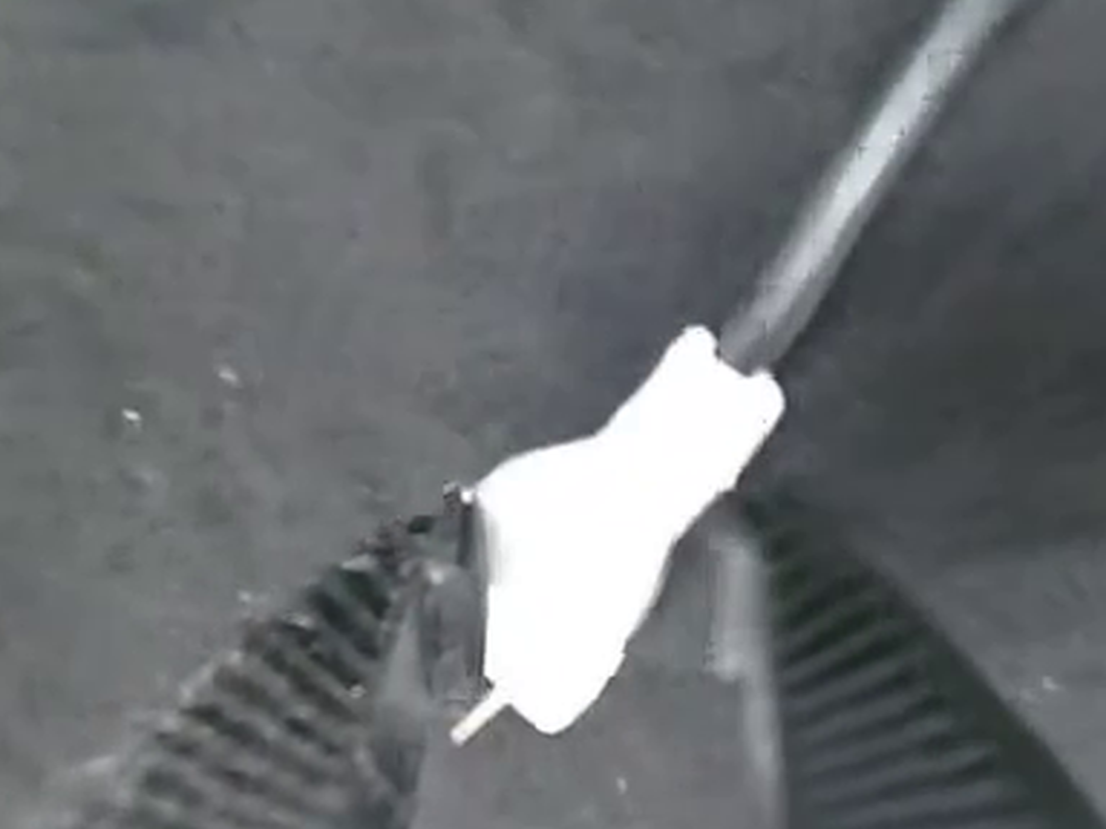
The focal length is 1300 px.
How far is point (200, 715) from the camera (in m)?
0.096
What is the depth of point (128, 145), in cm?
10.7
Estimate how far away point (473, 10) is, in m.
0.098
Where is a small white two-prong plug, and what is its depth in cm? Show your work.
Position in the image: (612, 490)
Edge pixels: (482, 669), (702, 329)
Apparent size = √((702 − 482)² + (669 − 329)²) = 405 px
Actual size ≈ 3.9 cm
Depth = focal length × actual size / apparent size = 1300 × 3.9 / 405 = 12.5 cm
